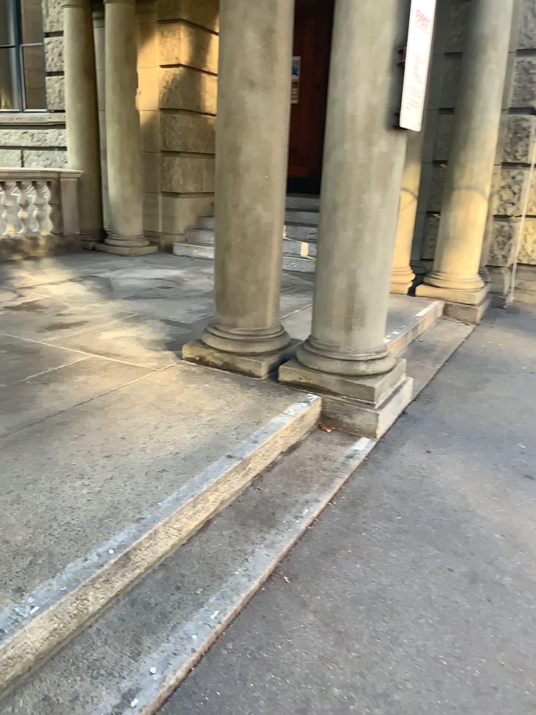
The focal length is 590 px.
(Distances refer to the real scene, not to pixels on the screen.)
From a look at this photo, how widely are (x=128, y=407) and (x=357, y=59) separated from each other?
2028 millimetres

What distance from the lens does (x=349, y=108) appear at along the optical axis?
294 centimetres

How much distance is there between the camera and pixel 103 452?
97.4 inches

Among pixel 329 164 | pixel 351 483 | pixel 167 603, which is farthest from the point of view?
pixel 329 164

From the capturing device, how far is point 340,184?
3057 mm

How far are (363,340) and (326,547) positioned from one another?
1.31 metres

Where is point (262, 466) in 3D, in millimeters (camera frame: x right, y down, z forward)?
(-21, 536, 2725)

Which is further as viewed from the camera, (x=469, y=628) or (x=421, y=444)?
(x=421, y=444)

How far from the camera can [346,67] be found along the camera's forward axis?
2.89 metres

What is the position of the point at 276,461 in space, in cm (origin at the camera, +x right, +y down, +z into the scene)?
(4, 53, 281)

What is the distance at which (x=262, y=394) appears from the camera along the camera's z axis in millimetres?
3215

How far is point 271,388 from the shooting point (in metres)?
3.31

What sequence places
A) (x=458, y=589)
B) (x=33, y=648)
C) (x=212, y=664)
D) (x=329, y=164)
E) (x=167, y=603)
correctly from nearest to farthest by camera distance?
(x=33, y=648), (x=212, y=664), (x=167, y=603), (x=458, y=589), (x=329, y=164)

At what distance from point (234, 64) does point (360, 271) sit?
1.27 metres

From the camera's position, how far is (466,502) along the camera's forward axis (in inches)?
104

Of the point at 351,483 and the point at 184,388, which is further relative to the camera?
the point at 184,388

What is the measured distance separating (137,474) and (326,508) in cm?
80

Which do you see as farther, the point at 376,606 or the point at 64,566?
the point at 376,606

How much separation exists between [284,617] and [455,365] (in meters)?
2.84

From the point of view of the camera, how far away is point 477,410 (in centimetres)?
361

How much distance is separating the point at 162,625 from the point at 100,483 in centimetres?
64

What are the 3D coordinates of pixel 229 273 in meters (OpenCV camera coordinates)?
(-0.22, -0.44, 3.48)

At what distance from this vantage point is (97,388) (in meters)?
3.14
